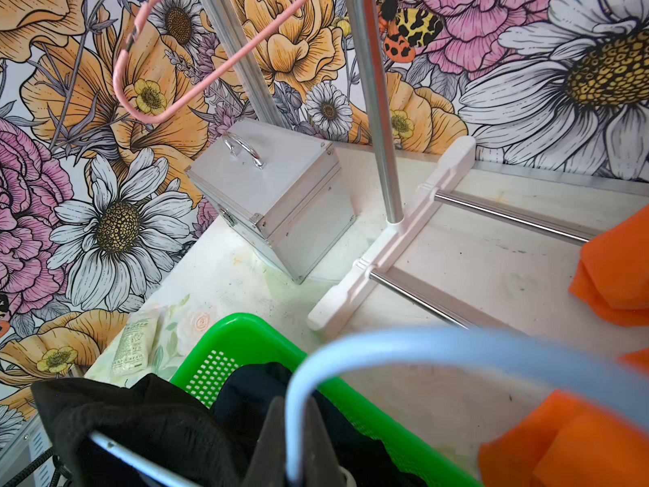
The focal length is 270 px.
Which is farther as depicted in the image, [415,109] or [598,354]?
[415,109]

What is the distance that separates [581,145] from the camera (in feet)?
1.398

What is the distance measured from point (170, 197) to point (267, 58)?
1.199ft

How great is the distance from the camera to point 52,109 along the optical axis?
0.403m

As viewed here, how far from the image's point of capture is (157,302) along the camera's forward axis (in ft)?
1.814

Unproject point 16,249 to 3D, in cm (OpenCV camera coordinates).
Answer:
(-53.0, 0.9, 40.9)

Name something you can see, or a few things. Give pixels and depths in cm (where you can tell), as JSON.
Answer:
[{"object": "green basket", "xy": [249, 333], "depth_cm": 36.0}, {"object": "pale blue wire hanger", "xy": [460, 341]}]

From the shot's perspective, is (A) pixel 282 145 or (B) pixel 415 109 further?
(B) pixel 415 109

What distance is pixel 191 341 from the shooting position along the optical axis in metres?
0.471

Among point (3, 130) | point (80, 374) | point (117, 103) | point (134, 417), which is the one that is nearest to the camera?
point (134, 417)

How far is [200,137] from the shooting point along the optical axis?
60.9 cm

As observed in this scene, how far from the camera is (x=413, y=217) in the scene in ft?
1.431

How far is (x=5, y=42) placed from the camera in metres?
0.349

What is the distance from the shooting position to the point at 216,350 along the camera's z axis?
1.175 feet

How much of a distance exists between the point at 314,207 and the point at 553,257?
1.029ft

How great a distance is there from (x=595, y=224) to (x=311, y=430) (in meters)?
0.473

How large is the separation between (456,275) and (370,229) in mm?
149

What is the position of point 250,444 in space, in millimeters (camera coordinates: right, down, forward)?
(-74, 185, 256)
